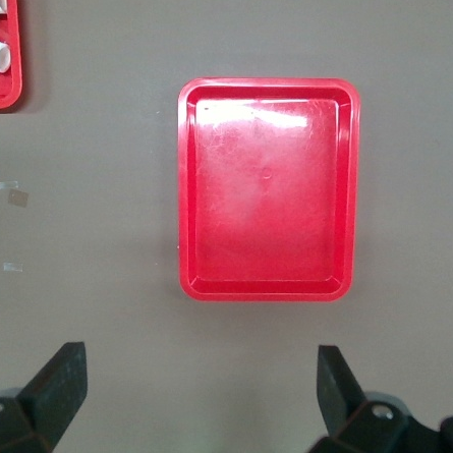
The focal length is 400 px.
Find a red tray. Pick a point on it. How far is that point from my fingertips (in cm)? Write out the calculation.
Where the fingertips would meet: pixel (205, 353), depth ≈ 16.4 cm
Red tray: pixel (268, 145), depth ≈ 60.0 cm
Forward = object depth − fingertip depth = 60.0 − 16.4 = 43.6 cm
Right of the fingertips ≈ 6.6 cm
Down from the fingertips ≈ -15.9 cm
Distance = √(forward² + right² + down²) = √(43.6² + 6.6² + (-15.9)²) = 46.9 cm
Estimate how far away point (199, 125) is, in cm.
59.7
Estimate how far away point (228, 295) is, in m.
0.601
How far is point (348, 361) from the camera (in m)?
0.644
